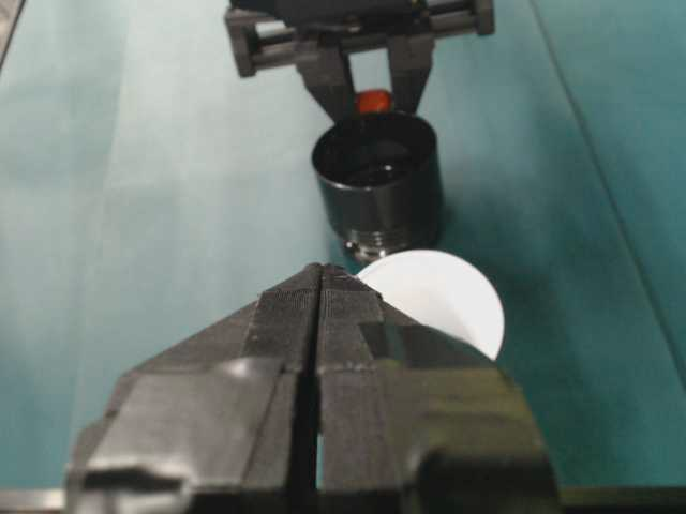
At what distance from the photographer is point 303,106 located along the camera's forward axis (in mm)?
509

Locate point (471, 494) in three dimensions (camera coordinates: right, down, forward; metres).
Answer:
(0.009, 0.017, 0.054)

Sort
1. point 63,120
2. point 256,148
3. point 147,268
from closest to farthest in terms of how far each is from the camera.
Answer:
point 147,268 < point 256,148 < point 63,120

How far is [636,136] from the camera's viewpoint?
44.4cm

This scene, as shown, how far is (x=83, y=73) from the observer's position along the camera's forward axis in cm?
57.6

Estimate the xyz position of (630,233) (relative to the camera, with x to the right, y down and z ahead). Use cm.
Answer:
(16.5, -3.3, 40.1)

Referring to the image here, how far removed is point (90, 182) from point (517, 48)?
1.110ft

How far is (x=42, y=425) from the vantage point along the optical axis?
1.266 ft

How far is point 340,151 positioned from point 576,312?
0.540ft

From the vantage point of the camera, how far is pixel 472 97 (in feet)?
1.601

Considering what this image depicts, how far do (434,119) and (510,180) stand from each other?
0.262 ft

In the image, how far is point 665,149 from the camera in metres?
0.434

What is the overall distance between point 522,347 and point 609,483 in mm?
84

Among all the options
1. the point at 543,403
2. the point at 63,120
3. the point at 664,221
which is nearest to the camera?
the point at 543,403

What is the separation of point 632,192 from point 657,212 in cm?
2.1

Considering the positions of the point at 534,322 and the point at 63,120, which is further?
the point at 63,120

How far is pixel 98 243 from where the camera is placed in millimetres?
461

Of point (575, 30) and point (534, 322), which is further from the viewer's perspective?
point (575, 30)

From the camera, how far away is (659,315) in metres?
0.369

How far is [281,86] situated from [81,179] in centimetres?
16.8

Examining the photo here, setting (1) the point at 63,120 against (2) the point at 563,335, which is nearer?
(2) the point at 563,335

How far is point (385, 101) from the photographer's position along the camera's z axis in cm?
40.1

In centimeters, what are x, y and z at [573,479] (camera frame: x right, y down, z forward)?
(10.6, 9.4, 32.6)
